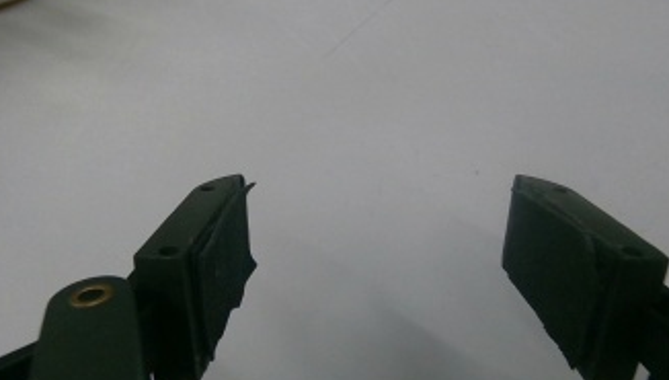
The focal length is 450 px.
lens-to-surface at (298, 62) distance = 9 in
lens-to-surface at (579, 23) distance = 9 in
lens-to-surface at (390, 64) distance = 8 in
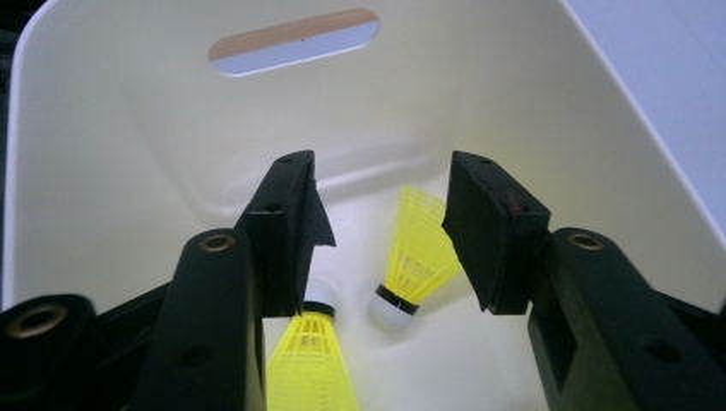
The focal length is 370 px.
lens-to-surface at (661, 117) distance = 11 in
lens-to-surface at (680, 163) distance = 11 in
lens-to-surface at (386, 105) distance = 9 in
